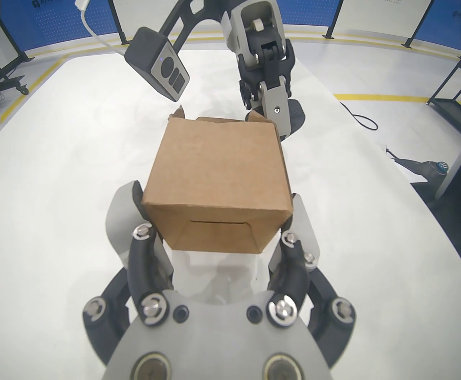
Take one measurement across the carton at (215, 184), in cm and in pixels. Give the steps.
Actual size ~ 8.2 cm
Edges: (147, 182), (290, 188)
Size in the image = sqrt((290 - 147)**2 + (188 - 182)**2) = 143 px
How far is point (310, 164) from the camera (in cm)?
22.2
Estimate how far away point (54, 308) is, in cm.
12.4
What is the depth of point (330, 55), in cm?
196.4
